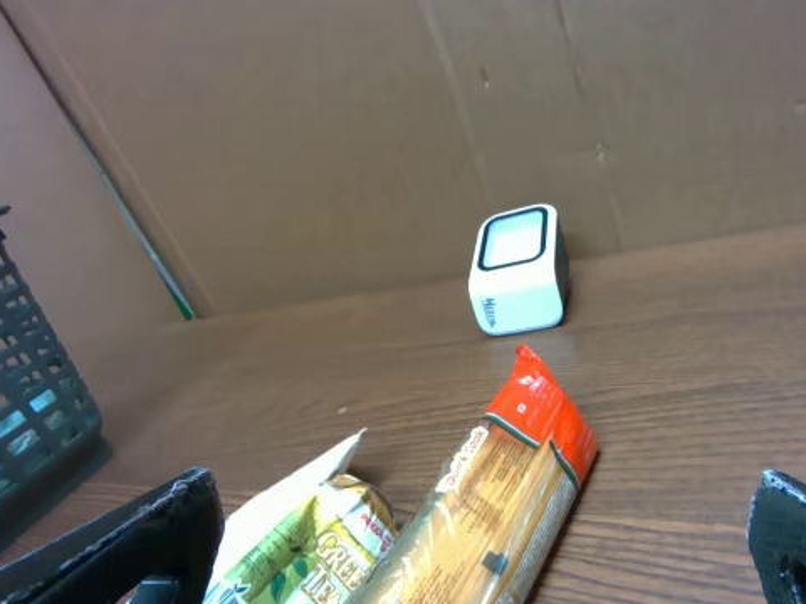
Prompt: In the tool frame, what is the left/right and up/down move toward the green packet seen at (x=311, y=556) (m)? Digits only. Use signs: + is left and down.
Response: +0.100, +0.193

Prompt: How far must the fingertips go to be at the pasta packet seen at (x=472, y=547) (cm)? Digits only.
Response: 19.6

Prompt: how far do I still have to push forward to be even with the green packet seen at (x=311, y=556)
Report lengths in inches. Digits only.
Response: 5.9

